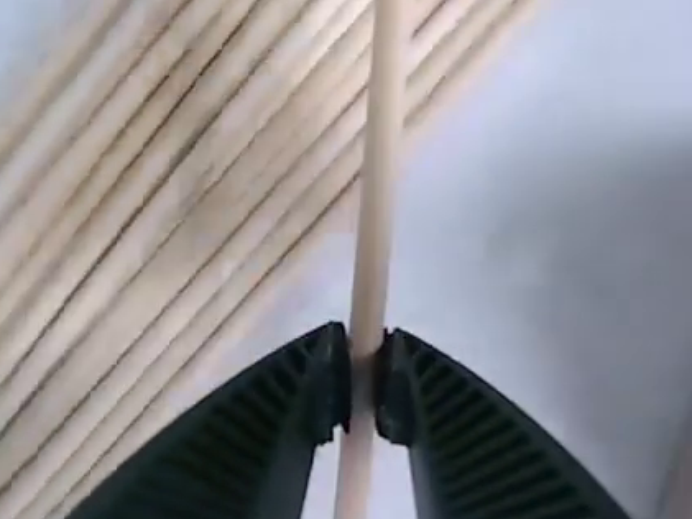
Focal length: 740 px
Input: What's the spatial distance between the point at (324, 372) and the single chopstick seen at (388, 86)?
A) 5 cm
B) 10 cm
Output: A
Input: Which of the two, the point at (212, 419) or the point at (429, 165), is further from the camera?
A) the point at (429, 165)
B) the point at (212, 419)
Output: A
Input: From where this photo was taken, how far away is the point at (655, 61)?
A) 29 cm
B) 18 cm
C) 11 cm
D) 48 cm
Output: B
